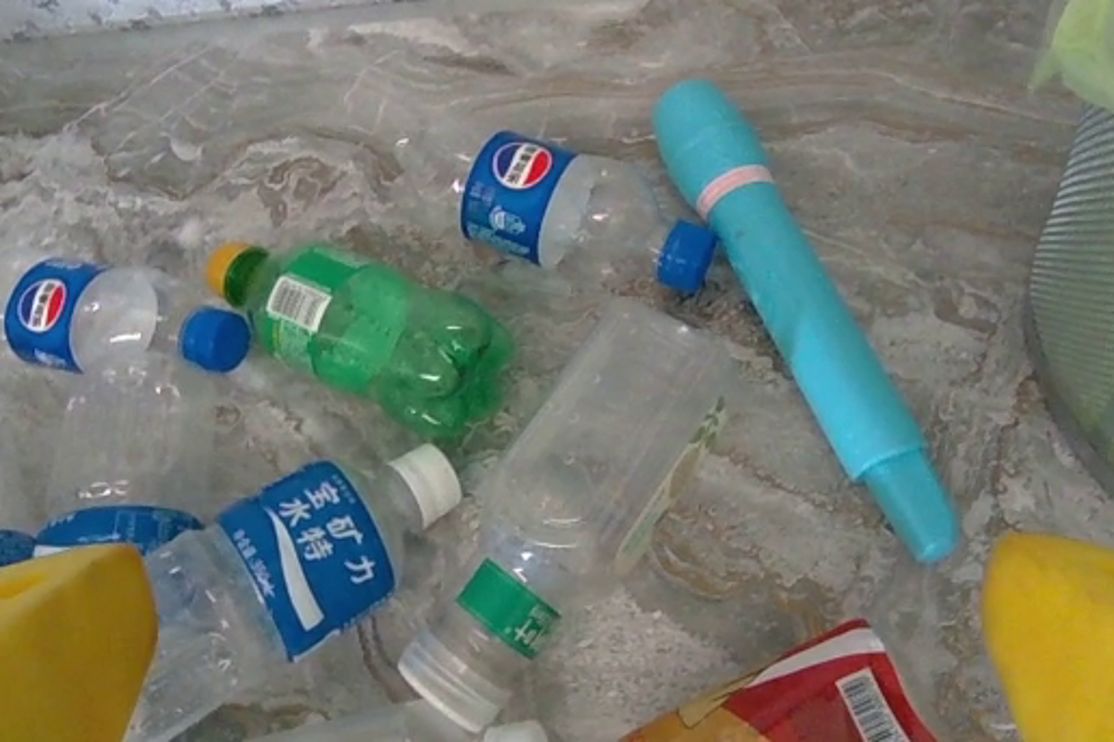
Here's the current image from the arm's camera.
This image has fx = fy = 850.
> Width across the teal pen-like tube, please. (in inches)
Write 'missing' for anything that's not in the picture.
roughly 1.3 inches
